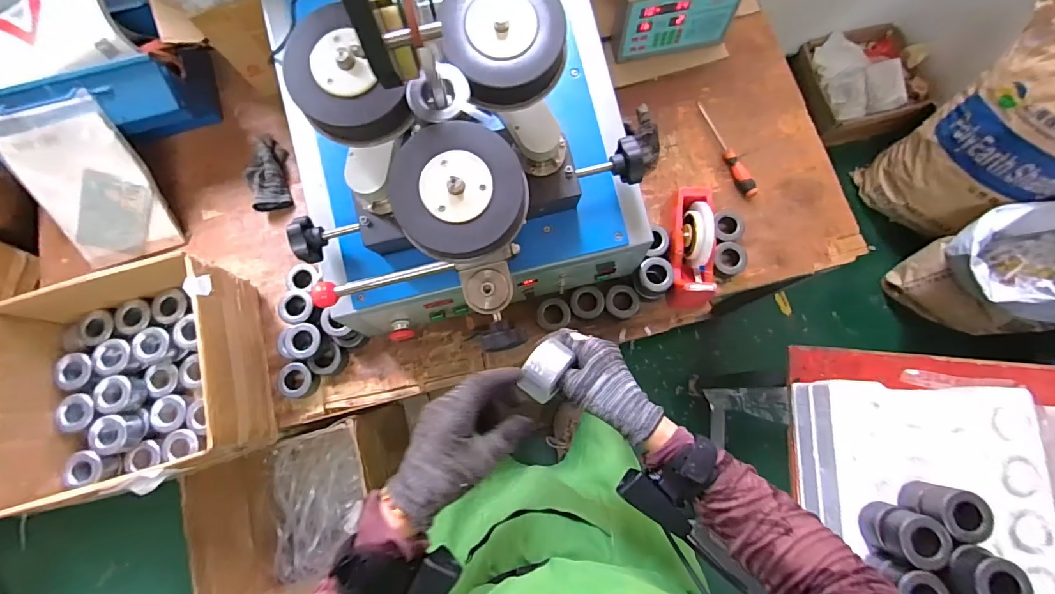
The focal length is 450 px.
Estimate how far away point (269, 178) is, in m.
0.879
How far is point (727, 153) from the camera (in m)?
0.874
